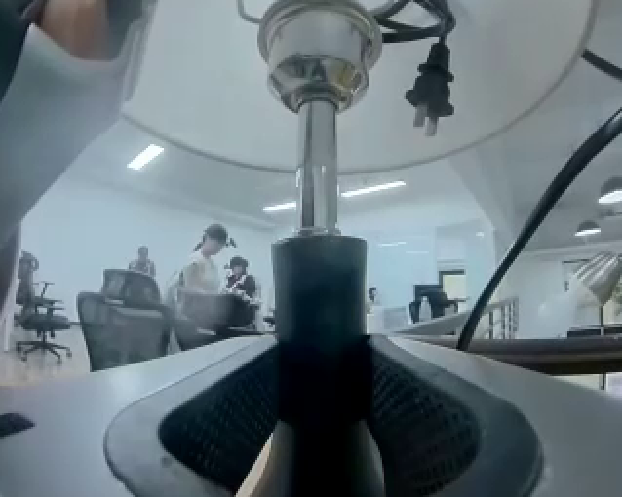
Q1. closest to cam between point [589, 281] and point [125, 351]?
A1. Point [589, 281].

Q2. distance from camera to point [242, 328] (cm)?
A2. 117 cm.

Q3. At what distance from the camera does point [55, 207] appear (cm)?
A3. 410 cm.

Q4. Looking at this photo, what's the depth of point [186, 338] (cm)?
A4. 128 cm.

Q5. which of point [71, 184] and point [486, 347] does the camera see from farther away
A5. Point [71, 184].

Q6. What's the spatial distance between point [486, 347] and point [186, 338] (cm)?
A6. 117 cm.

